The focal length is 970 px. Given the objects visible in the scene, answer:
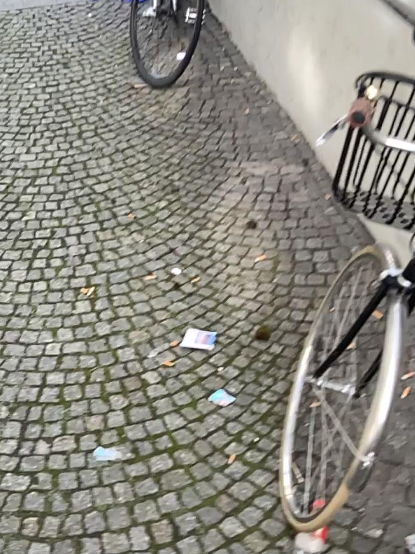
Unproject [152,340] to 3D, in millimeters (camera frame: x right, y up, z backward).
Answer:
(-168, -197, -2973)

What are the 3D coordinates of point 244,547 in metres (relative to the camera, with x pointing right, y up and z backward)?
(0.09, -0.63, -2.28)

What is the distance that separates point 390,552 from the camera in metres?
2.23

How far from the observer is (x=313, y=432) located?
236 cm

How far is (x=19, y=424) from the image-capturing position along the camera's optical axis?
8.77 feet

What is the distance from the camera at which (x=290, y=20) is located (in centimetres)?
406

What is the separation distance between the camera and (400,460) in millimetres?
2463

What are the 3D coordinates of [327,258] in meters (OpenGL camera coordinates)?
(0.39, 0.06, -3.27)

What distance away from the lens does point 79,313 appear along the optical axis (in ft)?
10.2

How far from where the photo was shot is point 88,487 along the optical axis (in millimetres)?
2462

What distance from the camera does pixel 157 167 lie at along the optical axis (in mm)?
3947

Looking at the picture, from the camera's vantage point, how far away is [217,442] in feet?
8.49

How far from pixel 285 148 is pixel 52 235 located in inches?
42.3
